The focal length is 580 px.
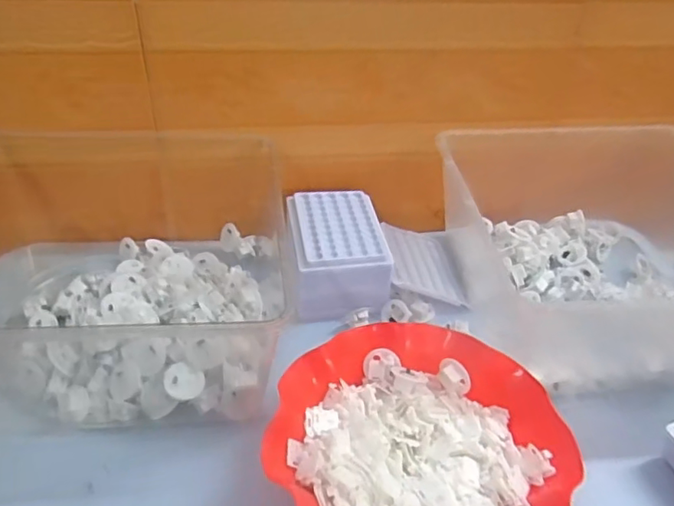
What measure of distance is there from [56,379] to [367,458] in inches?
10.69

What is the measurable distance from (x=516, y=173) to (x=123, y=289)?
0.466 metres

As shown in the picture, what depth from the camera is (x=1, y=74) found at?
56.3 cm

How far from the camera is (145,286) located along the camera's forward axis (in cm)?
54.3

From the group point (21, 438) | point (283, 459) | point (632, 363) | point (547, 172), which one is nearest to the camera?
point (283, 459)

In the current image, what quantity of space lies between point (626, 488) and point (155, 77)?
0.572 m

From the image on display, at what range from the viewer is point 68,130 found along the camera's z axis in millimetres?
595

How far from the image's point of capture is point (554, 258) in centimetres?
66.7

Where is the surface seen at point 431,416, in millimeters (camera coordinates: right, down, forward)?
(75, 129, 455)

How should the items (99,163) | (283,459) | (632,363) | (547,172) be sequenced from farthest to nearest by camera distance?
1. (547,172)
2. (99,163)
3. (632,363)
4. (283,459)

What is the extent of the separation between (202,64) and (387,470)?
422 mm

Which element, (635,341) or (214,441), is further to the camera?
(635,341)

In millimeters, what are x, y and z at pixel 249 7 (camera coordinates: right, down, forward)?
(-86, -242, 567)

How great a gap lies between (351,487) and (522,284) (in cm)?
33.1

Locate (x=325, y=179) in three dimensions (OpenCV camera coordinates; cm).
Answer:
(-1.4, -8.6, 67.8)

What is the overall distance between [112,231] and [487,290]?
43.7 cm

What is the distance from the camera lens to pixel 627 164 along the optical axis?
698mm

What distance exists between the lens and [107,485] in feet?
1.464

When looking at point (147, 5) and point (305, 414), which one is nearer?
point (305, 414)

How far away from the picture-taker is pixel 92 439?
47.2 cm

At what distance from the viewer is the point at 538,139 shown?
2.204 ft

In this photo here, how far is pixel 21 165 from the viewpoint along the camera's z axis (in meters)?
0.610

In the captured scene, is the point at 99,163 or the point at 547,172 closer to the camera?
the point at 99,163
